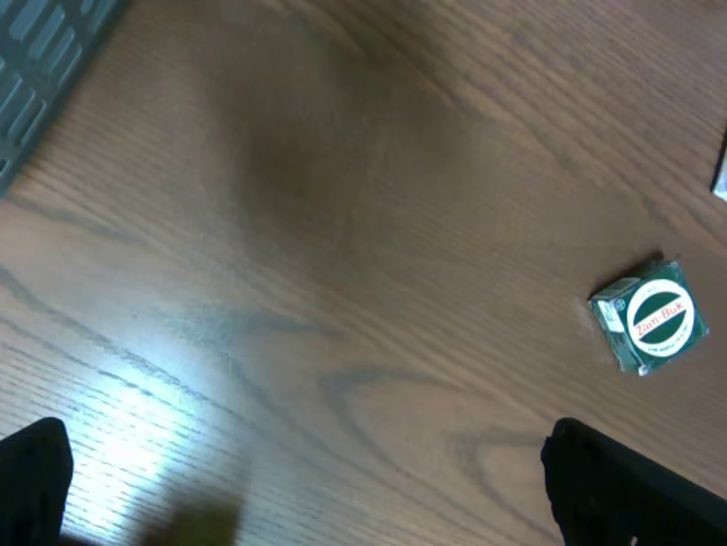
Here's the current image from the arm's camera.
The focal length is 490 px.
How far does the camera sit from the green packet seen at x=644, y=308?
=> By my estimate, the green packet seen at x=644, y=308 is 35.0 cm from the camera.
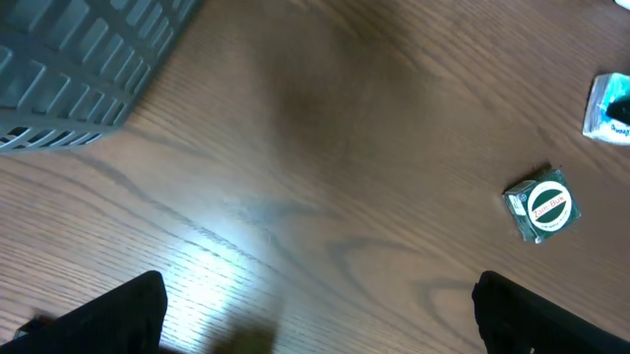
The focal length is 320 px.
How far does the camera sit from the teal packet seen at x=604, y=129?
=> By my estimate, the teal packet seen at x=604, y=129 is 36.5 cm from the camera.
